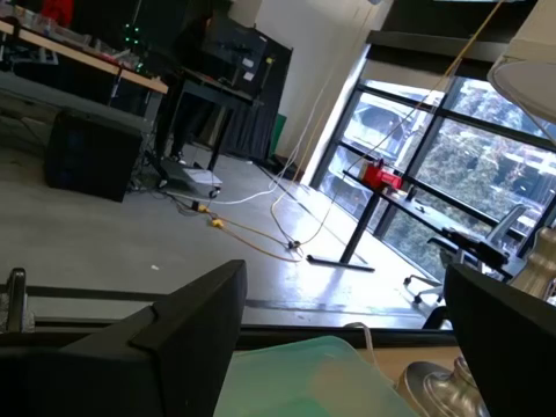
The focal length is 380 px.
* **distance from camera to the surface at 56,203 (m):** 2.28
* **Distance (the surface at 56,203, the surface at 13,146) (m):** 0.85
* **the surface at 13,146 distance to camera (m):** 2.77
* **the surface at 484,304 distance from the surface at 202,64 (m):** 3.17
